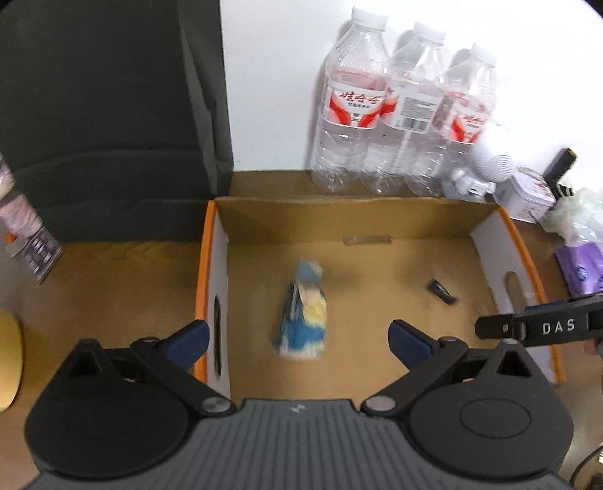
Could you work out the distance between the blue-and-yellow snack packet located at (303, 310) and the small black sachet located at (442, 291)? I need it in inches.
6.3 inches.
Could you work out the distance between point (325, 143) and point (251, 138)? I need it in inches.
4.1 inches.
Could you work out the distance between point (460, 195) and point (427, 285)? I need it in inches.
6.8 inches.
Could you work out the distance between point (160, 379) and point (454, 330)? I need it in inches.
11.5 inches.
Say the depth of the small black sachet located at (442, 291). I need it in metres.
0.283 metres.
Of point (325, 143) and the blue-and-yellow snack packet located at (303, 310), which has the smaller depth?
The blue-and-yellow snack packet located at (303, 310).
